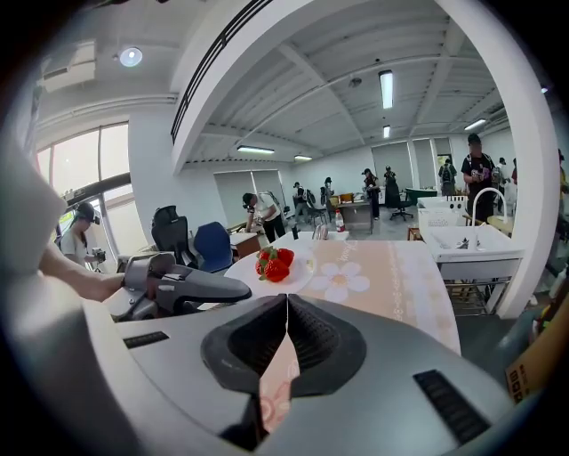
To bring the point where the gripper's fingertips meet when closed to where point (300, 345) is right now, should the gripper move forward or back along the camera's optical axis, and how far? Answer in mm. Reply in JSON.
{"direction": "back", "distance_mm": 25}

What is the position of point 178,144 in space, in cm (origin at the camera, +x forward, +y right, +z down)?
(209.5, -229.7, -176.3)

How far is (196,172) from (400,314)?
4657 millimetres

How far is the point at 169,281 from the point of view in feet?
0.373

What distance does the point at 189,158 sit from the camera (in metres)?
2.996

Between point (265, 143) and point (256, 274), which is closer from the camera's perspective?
point (256, 274)

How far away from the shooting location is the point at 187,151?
2.186m

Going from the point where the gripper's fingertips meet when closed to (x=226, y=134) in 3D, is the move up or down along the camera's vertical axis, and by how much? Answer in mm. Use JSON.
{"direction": "up", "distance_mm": 1941}

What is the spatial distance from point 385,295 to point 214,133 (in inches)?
123.15

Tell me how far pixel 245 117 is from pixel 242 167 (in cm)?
235.8

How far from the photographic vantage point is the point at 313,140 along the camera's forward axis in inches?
151.01

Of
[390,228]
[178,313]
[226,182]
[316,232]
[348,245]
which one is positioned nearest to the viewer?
[178,313]

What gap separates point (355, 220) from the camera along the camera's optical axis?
3088mm

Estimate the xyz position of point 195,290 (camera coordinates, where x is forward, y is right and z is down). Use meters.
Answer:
(0.118, -0.097, 0.066)

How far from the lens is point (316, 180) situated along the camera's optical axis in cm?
496.2

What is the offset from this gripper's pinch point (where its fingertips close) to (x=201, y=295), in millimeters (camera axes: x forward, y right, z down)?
(12, -83, 17)

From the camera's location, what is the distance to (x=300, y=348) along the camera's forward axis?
0.082 meters

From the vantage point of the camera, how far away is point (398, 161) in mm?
3539

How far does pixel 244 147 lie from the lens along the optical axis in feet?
9.112

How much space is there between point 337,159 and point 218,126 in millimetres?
4022

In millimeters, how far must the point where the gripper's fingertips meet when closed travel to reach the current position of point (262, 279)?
77

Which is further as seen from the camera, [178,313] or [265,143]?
[265,143]

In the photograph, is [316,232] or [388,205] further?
[388,205]

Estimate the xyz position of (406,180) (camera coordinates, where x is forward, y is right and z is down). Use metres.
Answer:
(3.551, 4.108, -1.644)

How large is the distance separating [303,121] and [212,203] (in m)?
3.399

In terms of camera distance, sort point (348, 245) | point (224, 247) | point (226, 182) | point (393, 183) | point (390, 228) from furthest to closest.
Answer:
point (226, 182), point (393, 183), point (390, 228), point (224, 247), point (348, 245)

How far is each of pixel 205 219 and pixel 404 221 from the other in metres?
5.495
